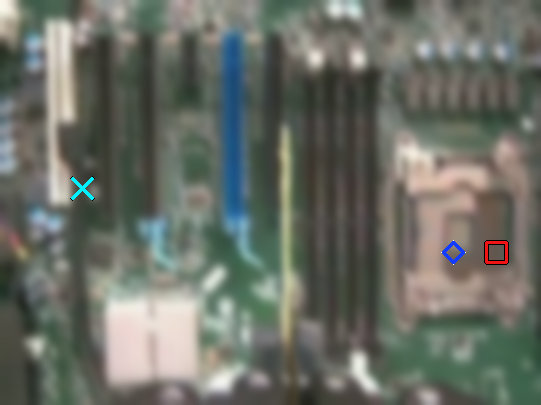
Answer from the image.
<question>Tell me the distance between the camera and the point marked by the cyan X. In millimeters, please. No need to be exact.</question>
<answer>~250 mm</answer>
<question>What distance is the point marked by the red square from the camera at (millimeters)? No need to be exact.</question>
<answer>~284 mm</answer>
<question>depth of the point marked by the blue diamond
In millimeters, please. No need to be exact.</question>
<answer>~282 mm</answer>
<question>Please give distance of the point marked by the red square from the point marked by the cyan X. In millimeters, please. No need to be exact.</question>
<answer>~213 mm</answer>
